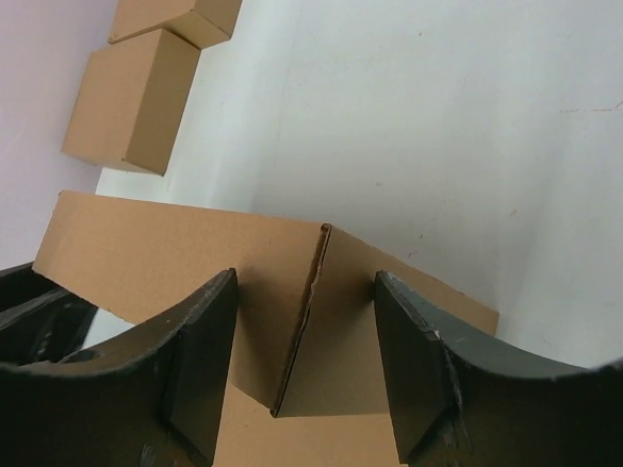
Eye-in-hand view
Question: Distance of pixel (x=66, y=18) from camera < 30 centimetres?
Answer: Nope.

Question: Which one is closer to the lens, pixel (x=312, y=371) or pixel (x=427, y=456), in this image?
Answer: Pixel (x=427, y=456).

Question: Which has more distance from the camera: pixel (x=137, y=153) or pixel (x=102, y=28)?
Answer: Pixel (x=102, y=28).

